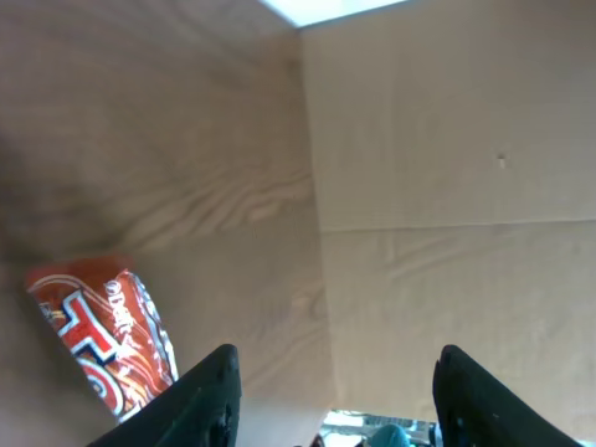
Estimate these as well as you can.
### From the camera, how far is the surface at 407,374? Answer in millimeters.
824 millimetres

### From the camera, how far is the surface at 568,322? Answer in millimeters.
667 millimetres

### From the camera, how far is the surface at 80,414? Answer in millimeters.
347 millimetres

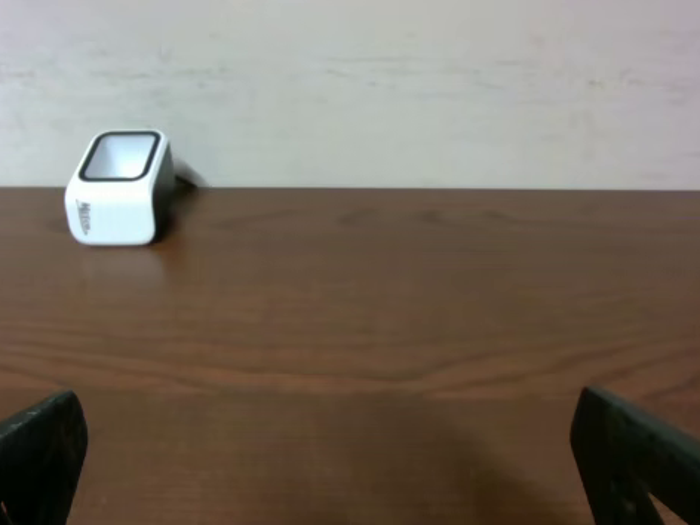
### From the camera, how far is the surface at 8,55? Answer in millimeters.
525 millimetres

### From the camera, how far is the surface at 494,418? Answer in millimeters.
307 millimetres

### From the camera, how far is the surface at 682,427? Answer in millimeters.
305 millimetres

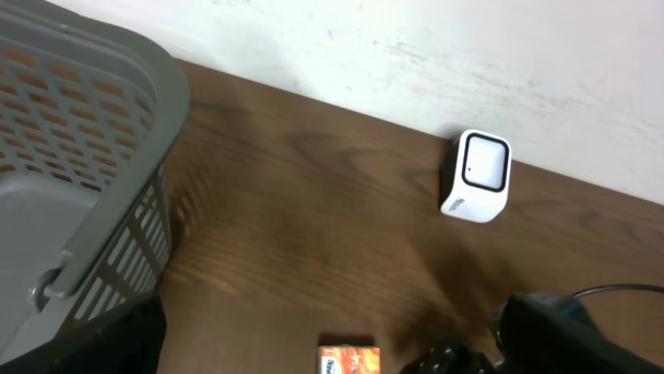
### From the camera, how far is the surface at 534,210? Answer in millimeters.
614 millimetres

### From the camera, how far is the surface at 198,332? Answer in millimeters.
413 millimetres

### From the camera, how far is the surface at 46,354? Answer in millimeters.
62 millimetres

